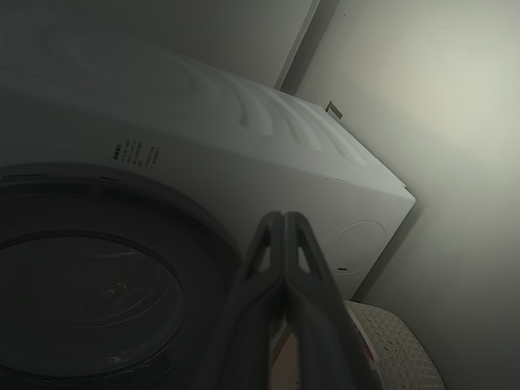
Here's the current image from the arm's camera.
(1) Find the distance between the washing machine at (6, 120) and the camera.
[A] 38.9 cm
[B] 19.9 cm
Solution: [A]
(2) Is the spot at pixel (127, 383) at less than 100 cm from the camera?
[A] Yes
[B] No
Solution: [A]
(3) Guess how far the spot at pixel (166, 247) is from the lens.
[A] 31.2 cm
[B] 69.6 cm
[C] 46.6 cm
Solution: [C]
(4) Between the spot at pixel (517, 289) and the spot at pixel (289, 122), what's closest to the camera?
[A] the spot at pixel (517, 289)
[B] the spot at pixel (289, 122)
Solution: [A]
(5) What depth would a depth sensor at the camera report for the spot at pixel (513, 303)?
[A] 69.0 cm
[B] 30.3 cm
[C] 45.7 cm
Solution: [C]
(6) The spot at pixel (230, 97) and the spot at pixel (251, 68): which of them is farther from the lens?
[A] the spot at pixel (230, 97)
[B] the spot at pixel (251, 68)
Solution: [B]
